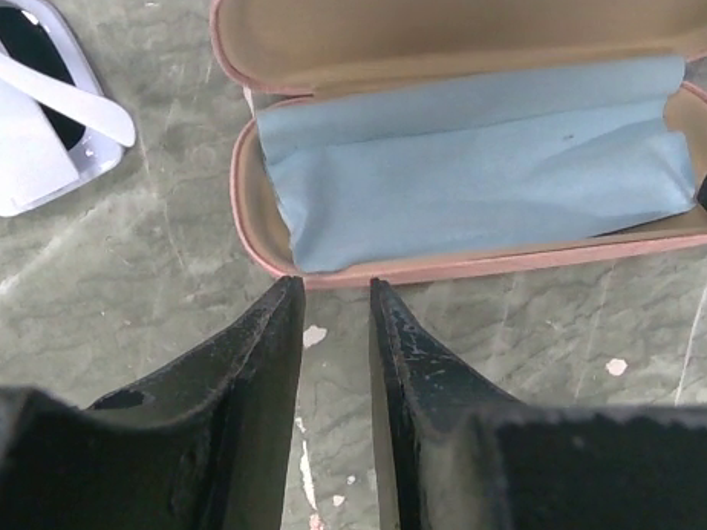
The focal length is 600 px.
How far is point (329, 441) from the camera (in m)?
0.208
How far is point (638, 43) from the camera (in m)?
0.191
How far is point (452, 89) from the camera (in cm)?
18.4
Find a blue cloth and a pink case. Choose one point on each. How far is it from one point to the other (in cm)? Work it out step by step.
Blue cloth: at (495, 161), depth ~ 19.0 cm
Pink case: at (355, 8), depth ~ 15.2 cm
Offset across the image ~ 5.6 cm
Depth offset = 19.0 - 15.2 = 3.8 cm
Total distance = sqrt(offset across the image**2 + depth offset**2) = sqrt(5.6**2 + 3.8**2) = 6.8 cm
